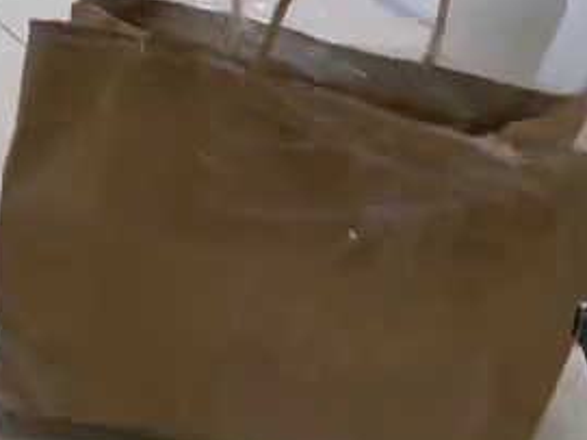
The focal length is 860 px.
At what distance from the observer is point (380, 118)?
0.264 meters

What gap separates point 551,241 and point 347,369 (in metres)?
0.078

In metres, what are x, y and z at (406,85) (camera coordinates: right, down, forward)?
(0.035, -0.043, 0.282)

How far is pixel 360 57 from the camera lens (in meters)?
0.282

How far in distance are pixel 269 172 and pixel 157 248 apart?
0.137 ft

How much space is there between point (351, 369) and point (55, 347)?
0.327 feet

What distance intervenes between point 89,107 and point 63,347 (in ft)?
0.259

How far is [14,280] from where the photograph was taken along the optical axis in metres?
0.257

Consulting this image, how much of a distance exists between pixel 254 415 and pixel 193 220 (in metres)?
0.075

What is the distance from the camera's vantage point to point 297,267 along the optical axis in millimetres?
276

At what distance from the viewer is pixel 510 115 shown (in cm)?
29.5

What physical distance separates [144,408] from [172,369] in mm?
17

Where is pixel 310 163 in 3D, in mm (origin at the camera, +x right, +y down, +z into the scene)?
(5, -17, 265)

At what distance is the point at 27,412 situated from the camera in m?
0.275

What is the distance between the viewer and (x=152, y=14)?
0.282 metres

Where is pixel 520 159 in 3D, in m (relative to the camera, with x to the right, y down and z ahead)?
(0.070, -0.019, 0.277)

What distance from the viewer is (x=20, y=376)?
27.0 centimetres

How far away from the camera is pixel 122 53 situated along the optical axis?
0.240 m
